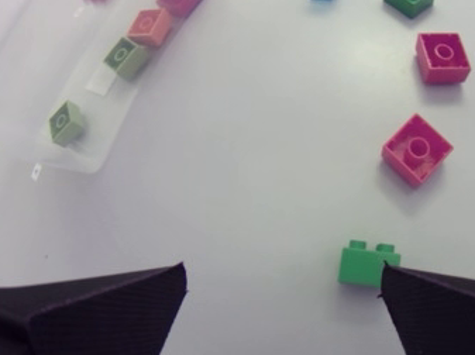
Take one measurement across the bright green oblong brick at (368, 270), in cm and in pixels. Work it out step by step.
Real span ≈ 2.0 cm
Opposite edges: (366, 287), (371, 249)
Span in the image = √((371 − 366)² + (287 − 249)²) = 38 px
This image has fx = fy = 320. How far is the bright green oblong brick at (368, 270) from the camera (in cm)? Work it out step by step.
Distance = focal length × real span ÷ span in the image = 320 × 2.0 ÷ 38 = 16.8 cm
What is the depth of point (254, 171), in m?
0.218
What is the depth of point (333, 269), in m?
0.193
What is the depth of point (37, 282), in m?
0.248
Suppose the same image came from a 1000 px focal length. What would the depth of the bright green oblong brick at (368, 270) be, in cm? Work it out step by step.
Distance = focal length × real span ÷ span in the image = 1000 × 2.0 ÷ 38 = 52.6 cm
